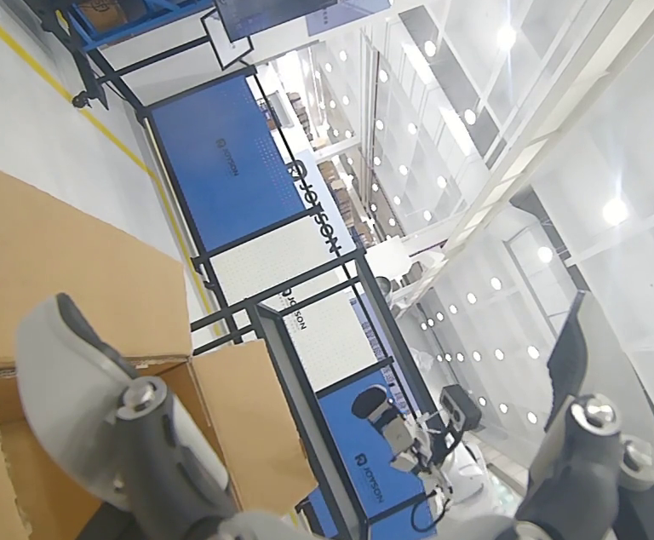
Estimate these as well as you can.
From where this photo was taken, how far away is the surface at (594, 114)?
4.55 meters
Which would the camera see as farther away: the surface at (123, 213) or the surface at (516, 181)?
The surface at (516, 181)
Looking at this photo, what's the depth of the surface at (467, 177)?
5.97 meters
